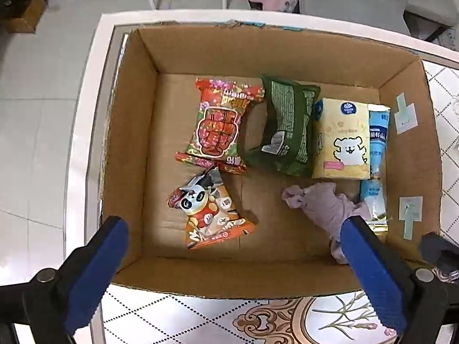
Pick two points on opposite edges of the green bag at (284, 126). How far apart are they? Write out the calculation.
Real span ≈ 11.1 cm
Edges: (276, 170), (294, 81)
Apparent span = √((294 - 276)² + (170 - 81)²) = 91 px
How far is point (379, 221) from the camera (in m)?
0.285
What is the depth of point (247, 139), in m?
0.333
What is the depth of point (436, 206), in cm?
22.2
